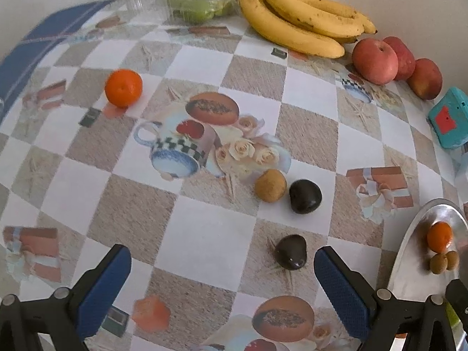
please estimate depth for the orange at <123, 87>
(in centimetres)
18.5 cm
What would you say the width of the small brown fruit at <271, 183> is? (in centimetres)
2.6 cm
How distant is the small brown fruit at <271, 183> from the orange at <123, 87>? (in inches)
6.4 in
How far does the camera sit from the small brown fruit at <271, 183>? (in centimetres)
16.5 cm
